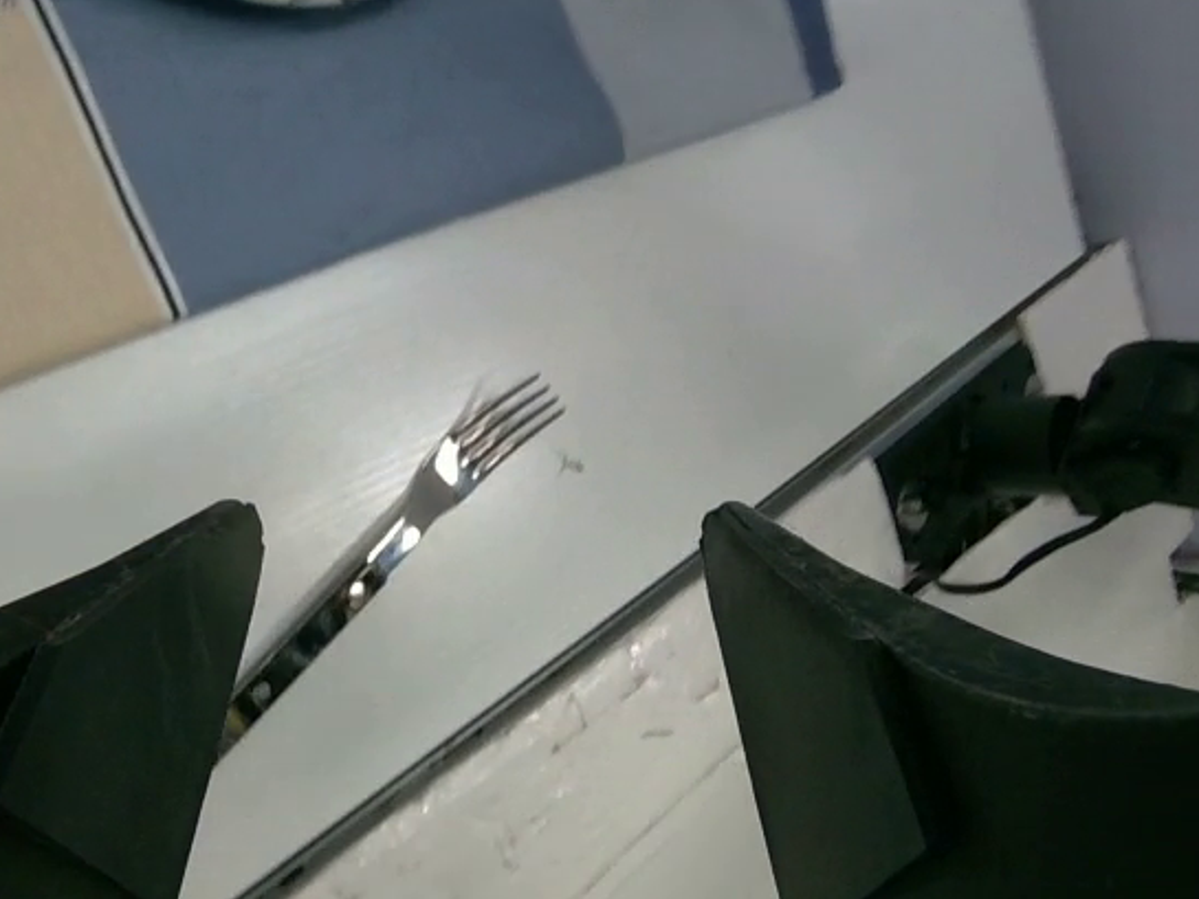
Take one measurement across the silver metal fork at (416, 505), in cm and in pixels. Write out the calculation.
Actual size ≈ 16.7 cm
Opposite edges: (245, 679), (542, 380)
Size in pixels = √((542 − 245)² + (679 − 380)²) = 421 px
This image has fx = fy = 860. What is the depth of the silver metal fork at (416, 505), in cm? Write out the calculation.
Distance from the camera = focal length × actual size / size in pixels = 860 × 16.7 / 421 = 34.1 cm
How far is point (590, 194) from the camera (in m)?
0.389
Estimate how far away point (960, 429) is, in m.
0.542
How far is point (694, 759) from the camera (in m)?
0.414
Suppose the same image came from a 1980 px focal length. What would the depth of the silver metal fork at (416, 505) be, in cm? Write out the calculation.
Distance from the camera = focal length × actual size / size in pixels = 1980 × 16.7 / 421 = 78.5 cm
